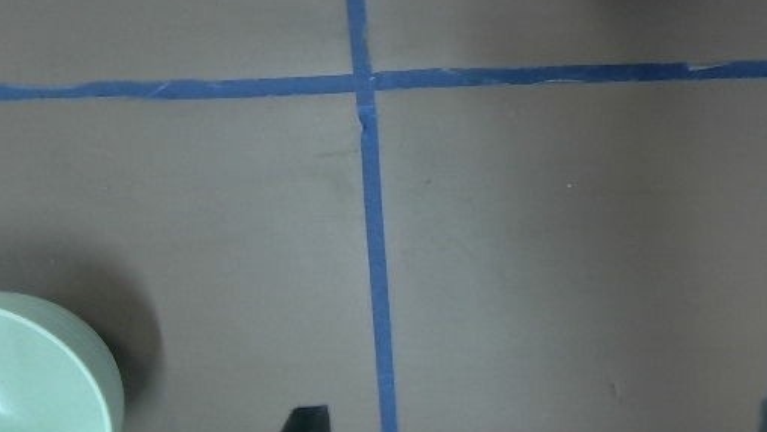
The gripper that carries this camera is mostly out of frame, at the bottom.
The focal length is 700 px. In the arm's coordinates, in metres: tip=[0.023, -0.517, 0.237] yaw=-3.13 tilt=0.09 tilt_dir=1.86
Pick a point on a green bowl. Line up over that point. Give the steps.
Green bowl: pixel (61, 385)
Going straight down, the gripper lands at: (500, 185)
Gap right in the image ≈ -0.261 m
Gap up in the image ≈ -0.112 m
Image right, in the arm's axes = (cos(yaw), sin(yaw)) = (cos(-3.13), sin(-3.13)) = (-1.000, -0.012)
Image up, in the arm's axes = (-sin(yaw), cos(yaw)) = (0.012, -1.000)
Move = gap right · image right + gap up · image up = -0.261 · (-1.000, -0.012) + (-0.112) · (0.012, -1.000) = (0.260, 0.115) m
Goal = tip + move = (0.023, -0.517) + (0.260, 0.115) = (0.283, -0.402) m
Distance to move = √(0.260² + 0.115²) = 0.284 m
Lined up before moving (within 0.02 m)? 0.284 ≥ 0.02, so no
